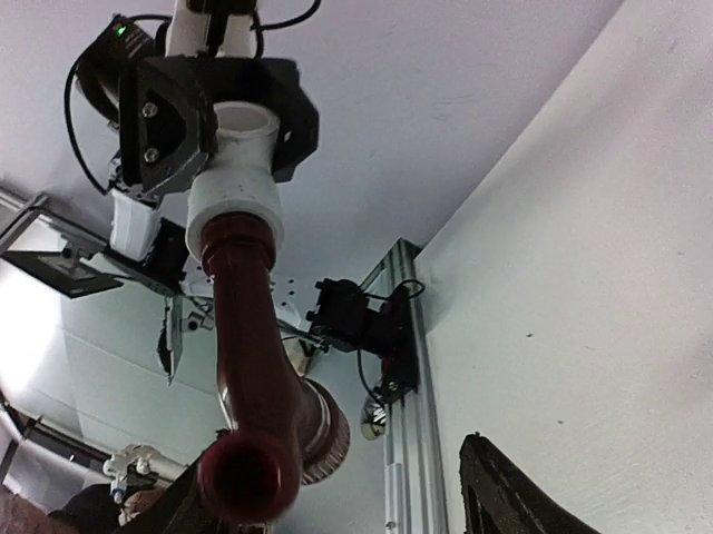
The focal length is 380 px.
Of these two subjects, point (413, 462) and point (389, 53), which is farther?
point (389, 53)

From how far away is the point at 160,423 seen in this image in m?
2.119

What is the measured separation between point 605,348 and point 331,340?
0.351 meters

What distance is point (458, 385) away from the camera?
44.3cm

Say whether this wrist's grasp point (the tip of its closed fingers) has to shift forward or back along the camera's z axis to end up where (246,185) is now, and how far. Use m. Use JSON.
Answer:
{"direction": "forward", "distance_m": 0.034}

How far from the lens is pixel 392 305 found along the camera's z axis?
628 millimetres

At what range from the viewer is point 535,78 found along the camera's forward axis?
48.2 cm

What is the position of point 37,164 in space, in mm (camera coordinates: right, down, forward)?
(-653, -218, 603)

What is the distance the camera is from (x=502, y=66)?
47.9cm

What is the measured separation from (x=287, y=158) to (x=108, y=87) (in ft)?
0.530

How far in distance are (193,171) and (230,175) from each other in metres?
0.019

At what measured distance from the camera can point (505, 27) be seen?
0.440 meters

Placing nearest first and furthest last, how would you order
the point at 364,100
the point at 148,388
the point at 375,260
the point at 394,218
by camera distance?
the point at 364,100
the point at 394,218
the point at 375,260
the point at 148,388

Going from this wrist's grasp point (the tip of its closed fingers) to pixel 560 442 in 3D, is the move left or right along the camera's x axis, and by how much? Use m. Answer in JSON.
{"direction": "right", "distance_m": 0.184}

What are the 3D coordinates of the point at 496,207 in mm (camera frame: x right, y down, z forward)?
(213, -87, 523)

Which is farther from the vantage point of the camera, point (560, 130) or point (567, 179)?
point (560, 130)

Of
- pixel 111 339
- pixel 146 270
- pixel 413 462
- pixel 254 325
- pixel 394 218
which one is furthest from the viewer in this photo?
pixel 111 339

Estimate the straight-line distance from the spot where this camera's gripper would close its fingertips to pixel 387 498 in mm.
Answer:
426

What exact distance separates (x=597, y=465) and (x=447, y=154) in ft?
1.598

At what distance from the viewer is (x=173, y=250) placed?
1.664ft

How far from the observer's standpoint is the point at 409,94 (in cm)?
52.2

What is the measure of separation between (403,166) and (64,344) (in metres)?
2.020

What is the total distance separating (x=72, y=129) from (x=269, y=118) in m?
0.661

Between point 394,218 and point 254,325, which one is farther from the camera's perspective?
point 394,218

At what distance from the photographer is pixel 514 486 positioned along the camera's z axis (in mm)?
65

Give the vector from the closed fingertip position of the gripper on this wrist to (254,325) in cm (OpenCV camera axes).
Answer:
(-2.7, -3.6, 0.4)

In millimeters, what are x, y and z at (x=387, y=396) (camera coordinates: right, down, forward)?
(57, 189, 540)
